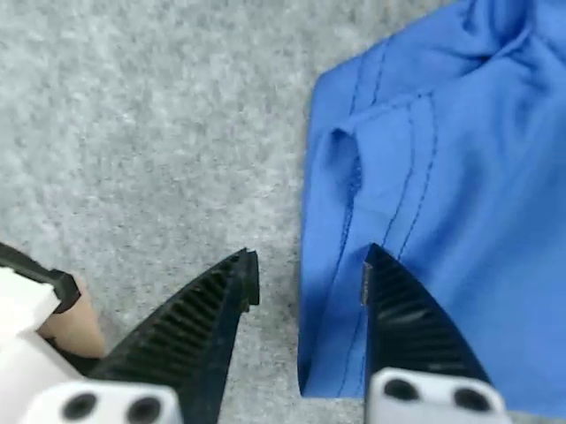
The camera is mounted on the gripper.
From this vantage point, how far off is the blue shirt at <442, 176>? 10.9 cm
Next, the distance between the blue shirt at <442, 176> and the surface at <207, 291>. 7.1 cm
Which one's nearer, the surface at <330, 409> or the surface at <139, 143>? the surface at <139, 143>
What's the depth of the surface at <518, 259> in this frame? 11.7 cm
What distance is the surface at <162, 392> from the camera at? 7.5 cm
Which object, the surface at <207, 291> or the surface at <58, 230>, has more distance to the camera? the surface at <58, 230>
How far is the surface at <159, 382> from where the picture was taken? 8.1 cm
